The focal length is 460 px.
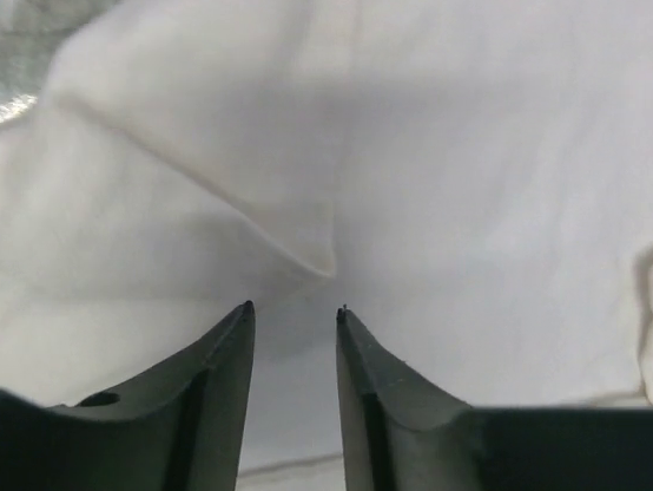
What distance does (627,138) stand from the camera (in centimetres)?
20.9

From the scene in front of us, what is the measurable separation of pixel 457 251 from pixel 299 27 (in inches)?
4.10

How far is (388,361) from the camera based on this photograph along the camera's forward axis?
0.323ft

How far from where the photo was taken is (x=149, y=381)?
0.083 m

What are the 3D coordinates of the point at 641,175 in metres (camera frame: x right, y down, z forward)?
(0.146, -0.032, 0.217)

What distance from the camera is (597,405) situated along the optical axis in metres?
0.240

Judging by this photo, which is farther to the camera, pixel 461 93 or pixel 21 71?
pixel 461 93

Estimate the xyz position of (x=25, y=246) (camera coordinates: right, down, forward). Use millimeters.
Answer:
(-93, 0, 138)

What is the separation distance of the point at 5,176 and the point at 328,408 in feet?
0.459

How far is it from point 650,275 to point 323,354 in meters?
0.175

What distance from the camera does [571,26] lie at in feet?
0.612

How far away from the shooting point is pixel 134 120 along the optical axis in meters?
0.142

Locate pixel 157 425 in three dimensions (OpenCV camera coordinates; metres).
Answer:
(-0.023, 0.025, 0.062)

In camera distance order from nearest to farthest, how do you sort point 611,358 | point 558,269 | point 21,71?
point 21,71 → point 558,269 → point 611,358

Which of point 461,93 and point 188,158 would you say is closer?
point 188,158

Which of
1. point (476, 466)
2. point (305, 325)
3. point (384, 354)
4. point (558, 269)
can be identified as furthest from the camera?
point (558, 269)

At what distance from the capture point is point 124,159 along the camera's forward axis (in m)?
0.143

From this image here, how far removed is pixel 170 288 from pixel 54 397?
53mm

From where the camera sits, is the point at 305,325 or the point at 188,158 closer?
the point at 188,158

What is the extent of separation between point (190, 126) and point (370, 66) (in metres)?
0.065

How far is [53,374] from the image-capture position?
5.83 inches

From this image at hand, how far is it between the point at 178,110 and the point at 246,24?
3.5 cm

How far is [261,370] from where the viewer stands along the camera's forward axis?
6.79 inches
